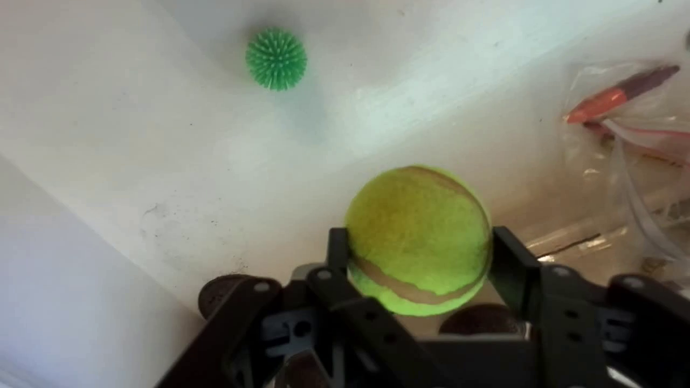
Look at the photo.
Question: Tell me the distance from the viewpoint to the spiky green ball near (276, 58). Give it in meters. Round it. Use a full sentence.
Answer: Looking through the camera, the spiky green ball near (276, 58) is about 0.24 meters away.

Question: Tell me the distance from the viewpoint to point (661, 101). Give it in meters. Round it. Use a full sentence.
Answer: Looking through the camera, point (661, 101) is about 0.28 meters away.

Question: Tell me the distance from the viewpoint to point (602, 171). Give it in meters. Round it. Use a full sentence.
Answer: Looking through the camera, point (602, 171) is about 0.31 meters away.

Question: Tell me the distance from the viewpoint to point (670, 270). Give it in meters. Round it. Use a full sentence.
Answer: Looking through the camera, point (670, 270) is about 0.34 meters away.

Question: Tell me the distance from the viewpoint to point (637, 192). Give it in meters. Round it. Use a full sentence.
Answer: Looking through the camera, point (637, 192) is about 0.22 meters away.

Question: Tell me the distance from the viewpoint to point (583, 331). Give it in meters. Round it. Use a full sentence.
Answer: Looking through the camera, point (583, 331) is about 0.09 meters away.

